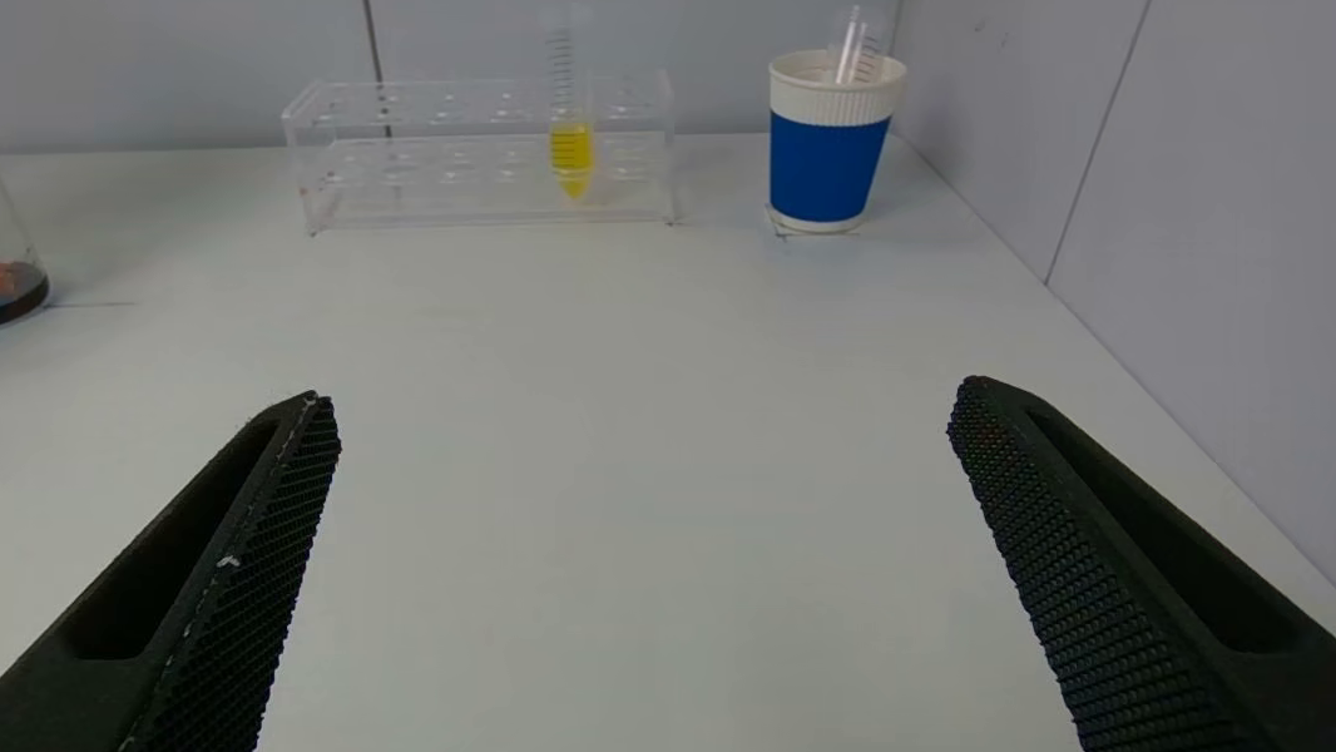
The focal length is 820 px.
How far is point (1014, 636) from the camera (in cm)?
25.6
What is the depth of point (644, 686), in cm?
24.6
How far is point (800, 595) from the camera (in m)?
0.272
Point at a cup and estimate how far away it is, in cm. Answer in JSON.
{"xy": [829, 115], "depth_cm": 45.1}
